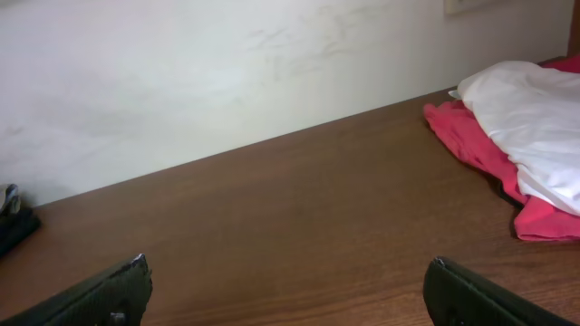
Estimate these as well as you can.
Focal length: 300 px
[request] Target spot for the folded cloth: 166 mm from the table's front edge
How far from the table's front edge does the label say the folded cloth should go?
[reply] 166 mm
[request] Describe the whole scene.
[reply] A mostly bare brown wooden surface stretches in front of a pale wall. White and red cloth lies bunched up on the right, and something dark sits at the far left edge. The two dark tips of a gripper reach in from the bottom corners.
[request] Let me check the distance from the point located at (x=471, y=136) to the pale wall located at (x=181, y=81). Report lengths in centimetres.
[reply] 50.7 cm
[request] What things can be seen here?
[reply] White cloth, red cloth, brown wooden surface, pale wall, a dark item at the left edge, gripper tips
